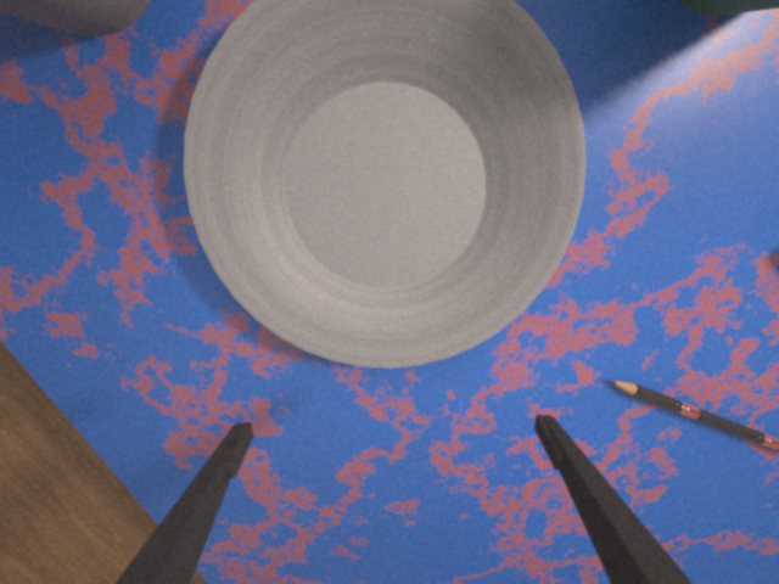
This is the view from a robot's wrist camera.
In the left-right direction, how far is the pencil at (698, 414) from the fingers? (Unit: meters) 0.184 m to the right
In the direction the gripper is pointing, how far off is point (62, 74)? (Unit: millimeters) approximately 93 mm
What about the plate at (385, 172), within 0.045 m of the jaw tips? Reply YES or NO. NO
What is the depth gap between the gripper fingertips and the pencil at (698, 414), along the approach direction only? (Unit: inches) approximately 3.4 in
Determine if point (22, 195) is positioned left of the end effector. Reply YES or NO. YES
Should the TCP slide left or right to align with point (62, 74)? left
